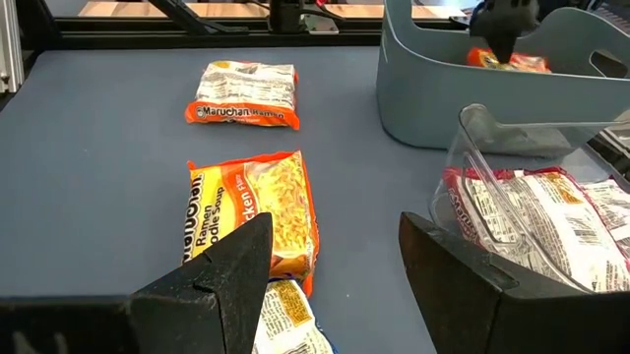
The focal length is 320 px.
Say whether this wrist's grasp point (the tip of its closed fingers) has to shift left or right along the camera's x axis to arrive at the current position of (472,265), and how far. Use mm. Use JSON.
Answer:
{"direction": "right", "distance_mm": 24}

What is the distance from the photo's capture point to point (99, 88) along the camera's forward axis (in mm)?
413

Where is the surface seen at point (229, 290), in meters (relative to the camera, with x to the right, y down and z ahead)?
(-0.017, 0.023, 0.065)

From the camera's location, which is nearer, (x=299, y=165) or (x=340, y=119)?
(x=299, y=165)

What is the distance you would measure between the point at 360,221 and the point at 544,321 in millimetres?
257

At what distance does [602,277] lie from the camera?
219 mm

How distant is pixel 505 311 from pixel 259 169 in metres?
0.230

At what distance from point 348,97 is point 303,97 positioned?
62 millimetres

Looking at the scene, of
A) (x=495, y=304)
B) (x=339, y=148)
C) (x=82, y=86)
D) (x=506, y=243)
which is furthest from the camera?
(x=82, y=86)

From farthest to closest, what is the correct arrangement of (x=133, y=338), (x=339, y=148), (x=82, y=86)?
(x=82, y=86), (x=339, y=148), (x=133, y=338)

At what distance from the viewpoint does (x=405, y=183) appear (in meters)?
0.343

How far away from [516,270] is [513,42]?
38.6 cm

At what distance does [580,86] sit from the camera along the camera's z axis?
0.956ft

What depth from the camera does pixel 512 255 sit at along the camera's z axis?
238 mm

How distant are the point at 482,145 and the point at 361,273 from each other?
0.682ft

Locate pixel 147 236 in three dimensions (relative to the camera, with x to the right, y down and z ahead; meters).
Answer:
(-0.144, 0.052, 0.278)

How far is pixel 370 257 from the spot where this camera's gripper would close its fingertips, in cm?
18.5

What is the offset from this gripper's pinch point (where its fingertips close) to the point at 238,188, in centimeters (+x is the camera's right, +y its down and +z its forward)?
(-7.1, -0.9, 15.3)

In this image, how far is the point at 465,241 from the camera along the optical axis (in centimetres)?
8.3

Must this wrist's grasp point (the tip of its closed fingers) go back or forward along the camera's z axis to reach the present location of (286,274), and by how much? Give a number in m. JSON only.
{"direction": "forward", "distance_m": 0.119}

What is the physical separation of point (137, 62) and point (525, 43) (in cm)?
54.9

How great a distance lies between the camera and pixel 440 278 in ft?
0.266

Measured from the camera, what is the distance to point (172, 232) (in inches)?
11.10

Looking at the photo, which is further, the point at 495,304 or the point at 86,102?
the point at 86,102

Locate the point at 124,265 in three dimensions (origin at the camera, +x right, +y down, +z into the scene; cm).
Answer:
(-15.3, 7.3, 25.9)

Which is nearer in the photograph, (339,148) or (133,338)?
(133,338)

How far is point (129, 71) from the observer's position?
0.445 meters
